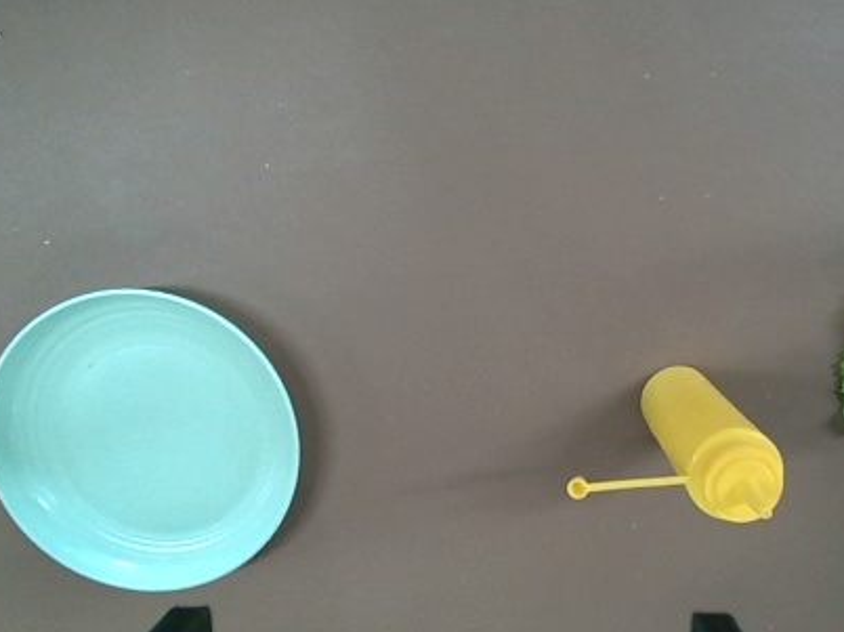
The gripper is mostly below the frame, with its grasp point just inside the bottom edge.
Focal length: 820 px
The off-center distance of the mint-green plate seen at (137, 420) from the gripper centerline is nine inches left.
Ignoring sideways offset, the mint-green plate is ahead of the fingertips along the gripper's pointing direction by fourteen inches.
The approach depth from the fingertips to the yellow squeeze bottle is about nine inches.
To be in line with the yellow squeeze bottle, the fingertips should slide five inches right.
